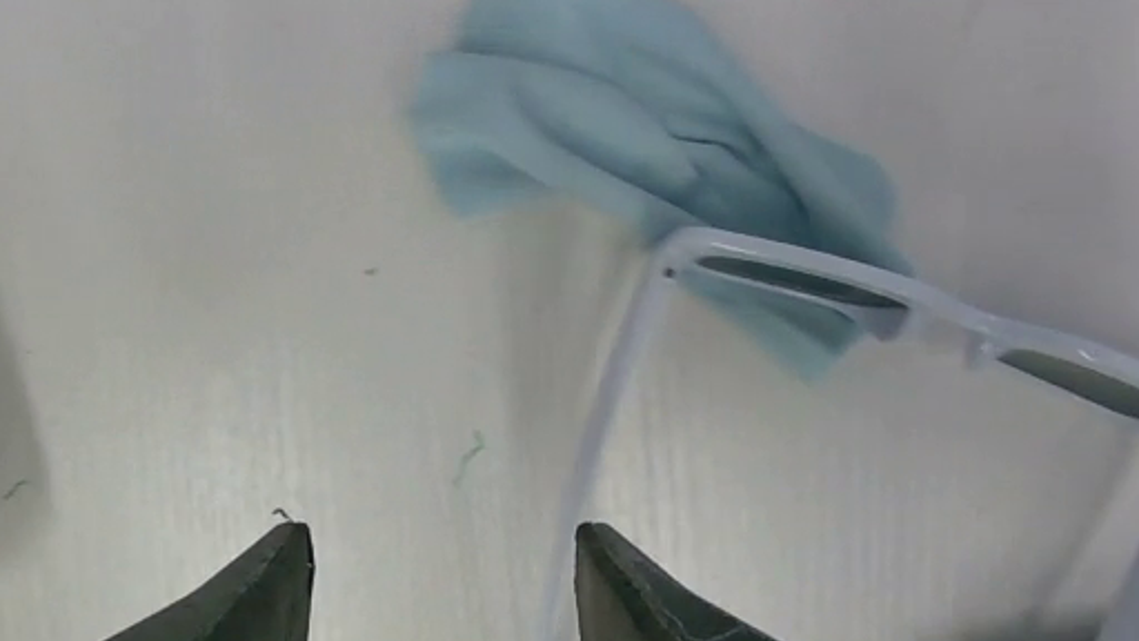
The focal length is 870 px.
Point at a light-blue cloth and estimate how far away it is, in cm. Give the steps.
Pixel: (579, 87)
Edge pixels: (421, 80), (839, 144)
Apparent span = sqrt((839 - 421)**2 + (144 - 80)**2) = 423 px
Physical span ~ 10.9 cm
Distance = focal length * physical span / apparent span = 870 * 10.9 / 423 = 22.4 cm
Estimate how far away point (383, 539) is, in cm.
25.1
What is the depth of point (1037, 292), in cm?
22.7
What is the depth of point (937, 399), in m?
0.23
